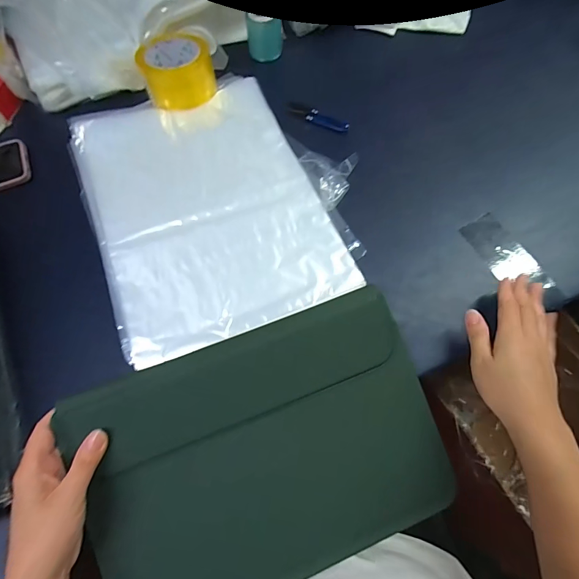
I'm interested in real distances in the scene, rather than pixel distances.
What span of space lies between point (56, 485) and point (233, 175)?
405 mm

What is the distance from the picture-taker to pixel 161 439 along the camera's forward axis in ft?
1.084

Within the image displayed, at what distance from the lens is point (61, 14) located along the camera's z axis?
0.507 m

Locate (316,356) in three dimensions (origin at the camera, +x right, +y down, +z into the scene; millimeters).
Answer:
(28, 70, 358)

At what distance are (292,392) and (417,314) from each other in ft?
0.599

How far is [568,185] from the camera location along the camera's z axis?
0.493 m

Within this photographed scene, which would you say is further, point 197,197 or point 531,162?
point 531,162

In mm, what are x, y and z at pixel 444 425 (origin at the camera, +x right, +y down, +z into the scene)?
(286, 250, 633)

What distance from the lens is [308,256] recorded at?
1.420ft

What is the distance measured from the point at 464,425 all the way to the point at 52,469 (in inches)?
24.33

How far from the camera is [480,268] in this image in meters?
0.429

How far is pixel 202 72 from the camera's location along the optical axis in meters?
0.531

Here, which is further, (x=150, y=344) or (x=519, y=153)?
(x=519, y=153)

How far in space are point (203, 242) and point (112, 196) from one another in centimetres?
14.2

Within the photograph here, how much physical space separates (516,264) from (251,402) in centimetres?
35.8

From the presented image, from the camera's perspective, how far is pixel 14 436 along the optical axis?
348 millimetres

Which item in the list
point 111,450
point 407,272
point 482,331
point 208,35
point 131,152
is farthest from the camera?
point 208,35

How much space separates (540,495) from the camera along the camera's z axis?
0.287m

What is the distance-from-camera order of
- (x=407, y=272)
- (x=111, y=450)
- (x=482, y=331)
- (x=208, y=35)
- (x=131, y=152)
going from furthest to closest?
(x=208, y=35) → (x=131, y=152) → (x=407, y=272) → (x=482, y=331) → (x=111, y=450)

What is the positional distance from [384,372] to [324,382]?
65 millimetres

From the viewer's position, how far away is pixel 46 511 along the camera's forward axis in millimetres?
279

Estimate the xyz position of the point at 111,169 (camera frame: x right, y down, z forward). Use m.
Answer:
(-0.247, -0.167, 0.478)

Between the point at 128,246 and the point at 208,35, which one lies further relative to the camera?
the point at 208,35
